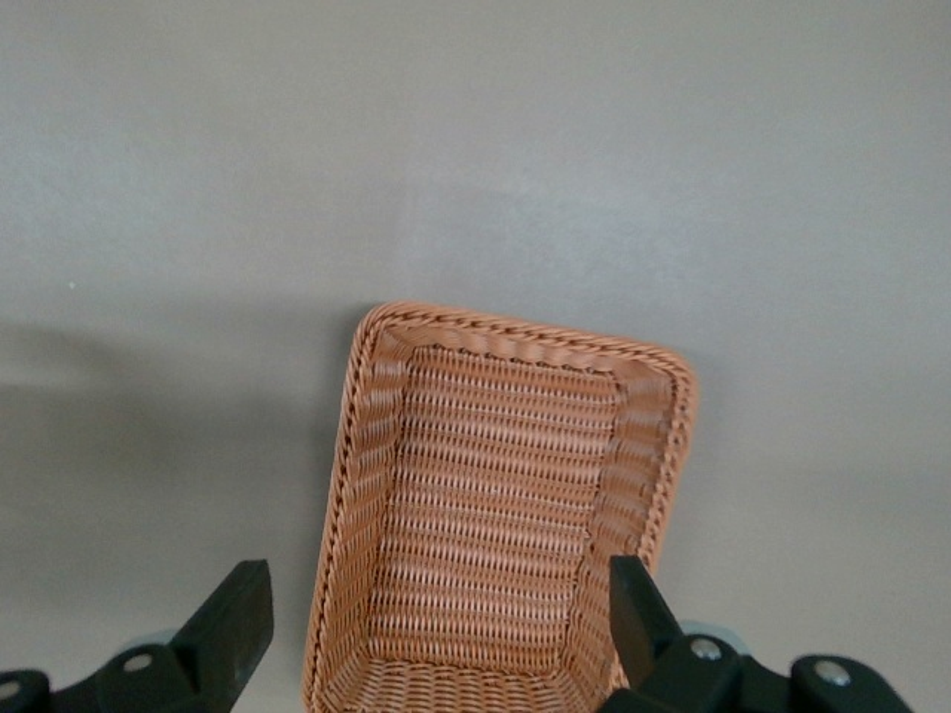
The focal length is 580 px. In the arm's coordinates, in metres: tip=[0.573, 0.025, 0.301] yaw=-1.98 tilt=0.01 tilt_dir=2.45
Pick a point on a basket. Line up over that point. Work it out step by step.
Basket: pixel (510, 456)
Where the gripper would land: (463, 386)
Offset right in the image ≈ 0.038 m
Offset up in the image ≈ -0.059 m
Image right, in the arm's axes = (cos(yaw), sin(yaw)) = (cos(-1.98), sin(-1.98)) = (-0.398, -0.917)
Image up, in the arm's axes = (-sin(yaw), cos(yaw)) = (0.917, -0.398)
Move = offset right × image right + offset up × image up = 0.038 × (-0.398, -0.917) + (-0.059) × (0.917, -0.398) = (-0.069, -0.011) m
Goal = tip + move = (0.573, 0.025) + (-0.069, -0.011) = (0.504, 0.014) m
Length of the move = √((-0.069)² + (-0.011)²) = 0.070 m
Lined up before moving (within 0.02 m)? 0.070 ≥ 0.02, so no
